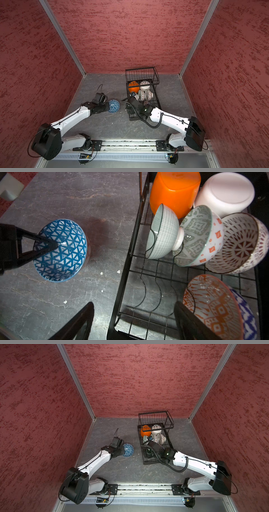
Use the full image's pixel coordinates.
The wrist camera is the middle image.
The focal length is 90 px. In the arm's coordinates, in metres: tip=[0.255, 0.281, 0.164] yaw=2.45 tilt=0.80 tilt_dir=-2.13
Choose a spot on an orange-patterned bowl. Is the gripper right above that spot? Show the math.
Orange-patterned bowl: pixel (215, 307)
Spot straight below the gripper: (140, 295)
Offset right in the picture ≈ 0.147 m
Offset up in the picture ≈ -0.018 m
Picture right, in the arm's axes = (cos(yaw), sin(yaw)) = (cos(2.45), sin(2.45)) = (-0.770, 0.638)
Picture up, in the arm's axes = (-sin(yaw), cos(yaw)) = (-0.638, -0.770)
Move = offset right × picture right + offset up × picture up = 0.147 × (-0.770, 0.638) + (-0.018) × (-0.638, -0.770) = (-0.102, 0.108) m
Target = tip + move = (0.255, 0.281) + (-0.102, 0.108) = (0.153, 0.389) m
Distance to move = √((-0.102)² + 0.108²) = 0.149 m
Lined up (within 0.02 m)? 0.149 ≥ 0.02, so no
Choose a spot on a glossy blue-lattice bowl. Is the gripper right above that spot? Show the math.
Glossy blue-lattice bowl: pixel (62, 253)
Spot straight below the gripper: (140, 295)
Offset right in the picture ≈ -0.178 m
Offset up in the picture ≈ 0.091 m
Picture right, in the arm's axes = (cos(yaw), sin(yaw)) = (cos(2.45), sin(2.45)) = (-0.770, 0.638)
Picture up, in the arm's axes = (-sin(yaw), cos(yaw)) = (-0.638, -0.770)
Move = offset right × picture right + offset up × picture up = -0.178 × (-0.770, 0.638) + 0.091 × (-0.638, -0.770) = (0.079, -0.184) m
Target = tip + move = (0.255, 0.281) + (0.079, -0.184) = (0.334, 0.097) m
Distance to move = √(0.079² + (-0.184)²) = 0.200 m
Lined up (within 0.02 m)? 0.200 ≥ 0.02, so no
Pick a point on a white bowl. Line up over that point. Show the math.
White bowl: pixel (227, 191)
Spot straight below the gripper: (140, 295)
Offset right in the picture ≈ 0.202 m
Offset up in the picture ≈ 0.204 m
Picture right, in the arm's axes = (cos(yaw), sin(yaw)) = (cos(2.45), sin(2.45)) = (-0.770, 0.638)
Picture up, in the arm's axes = (-sin(yaw), cos(yaw)) = (-0.638, -0.770)
Move = offset right × picture right + offset up × picture up = 0.202 × (-0.770, 0.638) + 0.204 × (-0.638, -0.770) = (-0.286, -0.028) m
Target = tip + move = (0.255, 0.281) + (-0.286, -0.028) = (-0.031, 0.253) m
Distance to move = √((-0.286)² + (-0.028)²) = 0.287 m
Lined up before moving (within 0.02 m)? 0.287 ≥ 0.02, so no
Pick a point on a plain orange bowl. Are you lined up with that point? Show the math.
Plain orange bowl: pixel (174, 191)
Spot straight below the gripper: (140, 295)
Offset right in the picture ≈ 0.082 m
Offset up in the picture ≈ 0.193 m
Picture right, in the arm's axes = (cos(yaw), sin(yaw)) = (cos(2.45), sin(2.45)) = (-0.770, 0.638)
Picture up, in the arm's axes = (-sin(yaw), cos(yaw)) = (-0.638, -0.770)
Move = offset right × picture right + offset up × picture up = 0.082 × (-0.770, 0.638) + 0.193 × (-0.638, -0.770) = (-0.186, -0.096) m
Target = tip + move = (0.255, 0.281) + (-0.186, -0.096) = (0.069, 0.185) m
Distance to move = √((-0.186)² + (-0.096)²) = 0.209 m
Lined up (within 0.02 m)? 0.209 ≥ 0.02, so no
